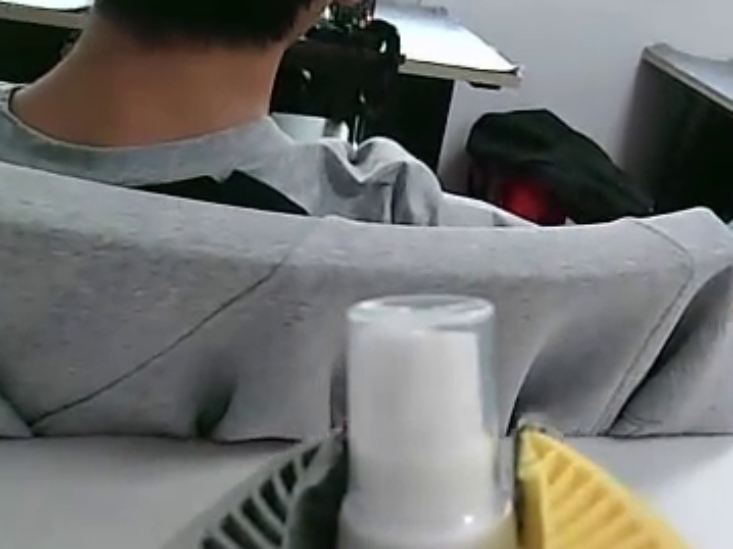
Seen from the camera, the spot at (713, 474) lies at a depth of 58.2 cm.
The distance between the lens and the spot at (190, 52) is 45.1 cm.
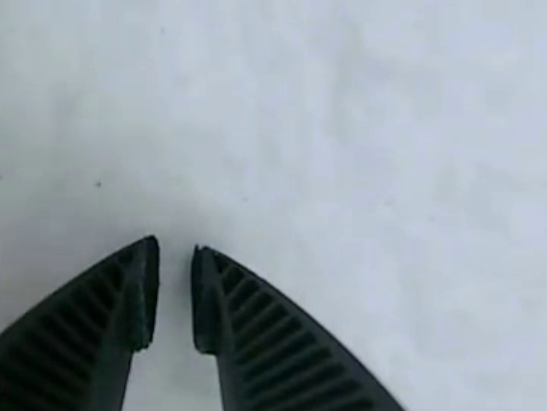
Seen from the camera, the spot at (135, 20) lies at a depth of 13.9 cm.
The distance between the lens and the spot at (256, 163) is 14.7 cm.
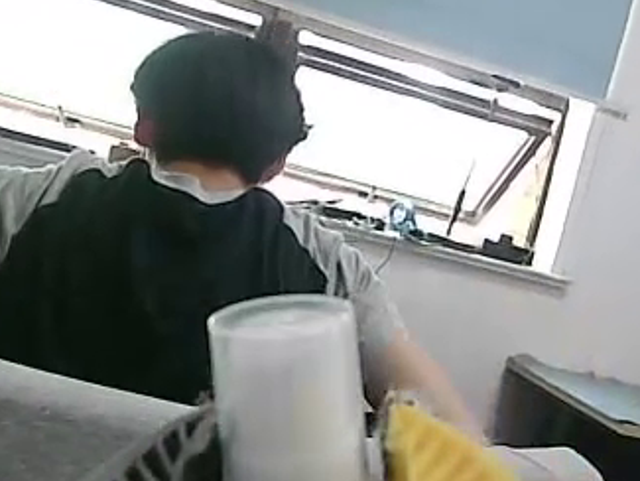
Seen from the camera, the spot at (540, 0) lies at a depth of 202.4 cm.
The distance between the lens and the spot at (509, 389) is 218.5 cm.
